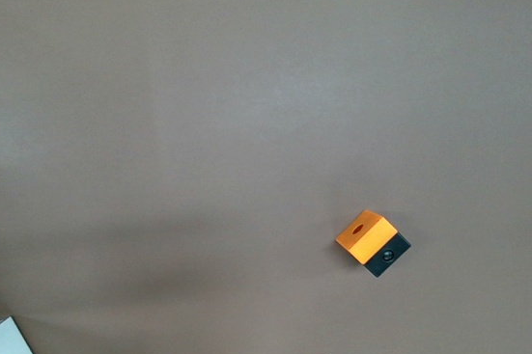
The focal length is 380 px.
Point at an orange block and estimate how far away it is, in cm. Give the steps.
Position in the image: (370, 232)
Endpoints: (349, 252), (383, 218)
Span in pixels = √((383 - 349)² + (252 - 218)²) = 48 px
Real span ≈ 7.0 cm
Distance = focal length · real span / span in pixels = 380 · 7.0 / 48 = 55.4 cm
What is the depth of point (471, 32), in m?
0.55
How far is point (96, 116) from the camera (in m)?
0.59
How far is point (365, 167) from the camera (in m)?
0.60
